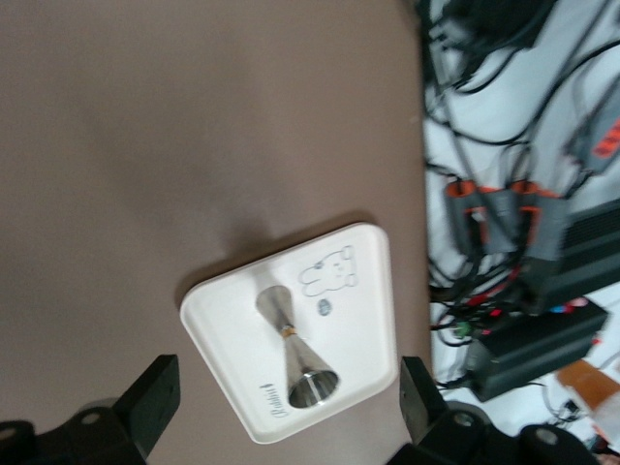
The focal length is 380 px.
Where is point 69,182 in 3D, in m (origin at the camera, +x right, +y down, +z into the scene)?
(-0.176, -0.039, 0.269)

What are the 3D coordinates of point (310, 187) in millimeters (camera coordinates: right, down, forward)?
(-2, -45, 346)

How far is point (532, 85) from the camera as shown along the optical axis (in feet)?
1.266

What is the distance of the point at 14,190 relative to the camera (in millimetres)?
259

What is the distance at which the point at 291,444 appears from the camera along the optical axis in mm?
563

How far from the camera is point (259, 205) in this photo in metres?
0.336

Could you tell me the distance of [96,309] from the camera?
33.0 centimetres

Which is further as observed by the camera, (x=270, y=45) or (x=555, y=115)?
(x=555, y=115)

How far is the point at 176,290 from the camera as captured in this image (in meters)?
0.349

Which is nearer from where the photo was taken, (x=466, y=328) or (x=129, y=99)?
(x=129, y=99)

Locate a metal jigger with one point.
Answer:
[292,350]

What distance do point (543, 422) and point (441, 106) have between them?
3.162ft

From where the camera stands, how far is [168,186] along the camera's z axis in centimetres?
29.7

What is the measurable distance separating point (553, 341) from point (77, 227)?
66.9cm

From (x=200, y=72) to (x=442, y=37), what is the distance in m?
0.203

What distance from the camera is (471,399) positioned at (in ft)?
2.332

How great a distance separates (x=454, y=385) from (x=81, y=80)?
2.171 feet

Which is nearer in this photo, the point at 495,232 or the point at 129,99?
the point at 129,99
